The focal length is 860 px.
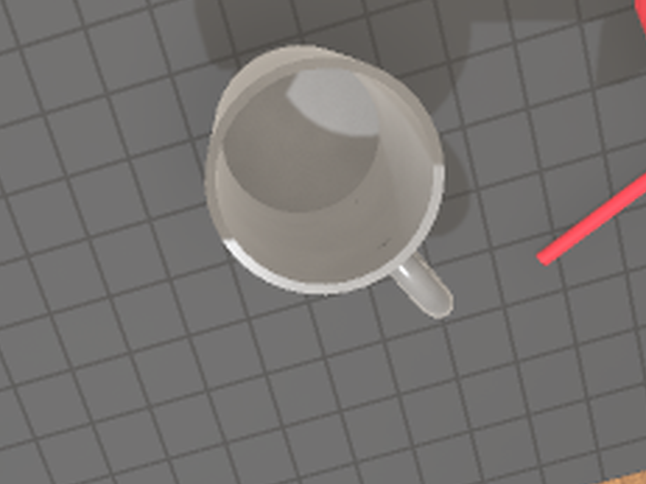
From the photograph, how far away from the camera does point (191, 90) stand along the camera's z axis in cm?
33.1

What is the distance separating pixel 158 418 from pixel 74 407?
3.6 cm

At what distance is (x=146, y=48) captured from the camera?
326mm

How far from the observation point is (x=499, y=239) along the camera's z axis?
14.12 inches

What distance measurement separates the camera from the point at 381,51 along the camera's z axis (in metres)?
0.335

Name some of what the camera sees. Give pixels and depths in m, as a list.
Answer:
- mug (325,174): 0.341 m

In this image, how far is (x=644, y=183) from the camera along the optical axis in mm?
352

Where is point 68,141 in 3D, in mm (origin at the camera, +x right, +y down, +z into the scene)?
(-99, -39, 331)

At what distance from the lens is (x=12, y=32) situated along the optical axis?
12.57 inches

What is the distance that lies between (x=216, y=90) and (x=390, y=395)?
0.484 ft

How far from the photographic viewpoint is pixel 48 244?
0.341 metres

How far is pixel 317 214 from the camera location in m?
0.338

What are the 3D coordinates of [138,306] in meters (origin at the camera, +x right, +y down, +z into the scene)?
(-0.076, 0.027, 0.351)
